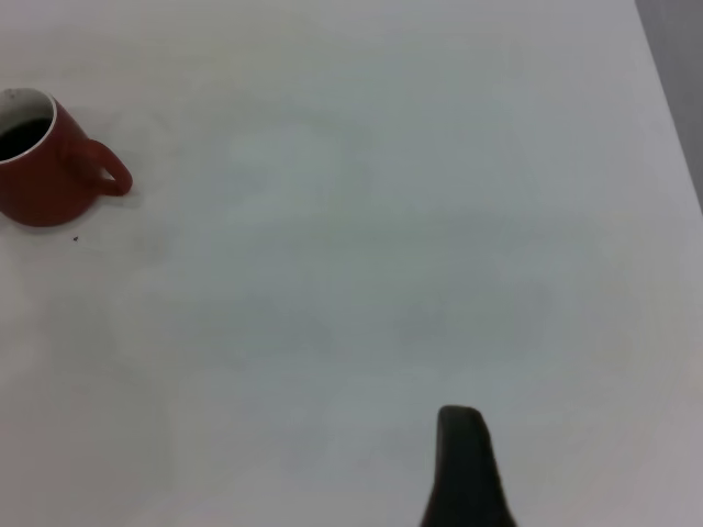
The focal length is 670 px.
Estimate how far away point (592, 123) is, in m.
0.602
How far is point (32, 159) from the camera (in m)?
0.497
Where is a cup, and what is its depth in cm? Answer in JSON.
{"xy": [44, 169], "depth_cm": 51.0}
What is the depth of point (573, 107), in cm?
61.2
